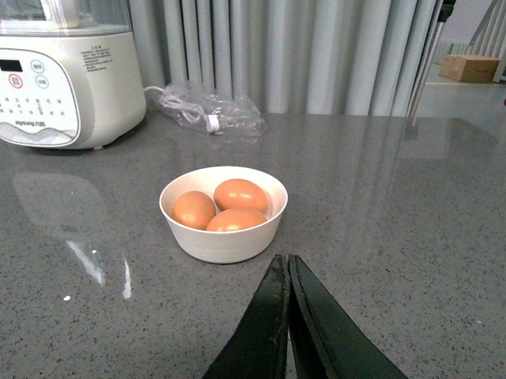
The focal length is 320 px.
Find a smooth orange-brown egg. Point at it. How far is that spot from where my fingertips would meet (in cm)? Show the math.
Where the fingertips would meet: at (278, 263), depth ≈ 10.0 cm
Smooth orange-brown egg: at (234, 193), depth ≈ 31.9 cm
Ahead = object depth - fingertip depth = 31.9 - 10.0 = 21.9 cm
Right of the fingertips ≈ -2.7 cm
Down from the fingertips ≈ -2.3 cm
Straight-line distance = sqrt(ahead^2 + right^2 + down^2) = sqrt(21.9^2 + (-2.7)^2 + (-2.3)^2) = 22.2 cm
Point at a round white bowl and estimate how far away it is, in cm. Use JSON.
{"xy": [239, 245], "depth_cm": 26.0}
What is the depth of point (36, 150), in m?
0.502
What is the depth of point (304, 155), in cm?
50.5
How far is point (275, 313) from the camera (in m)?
0.073
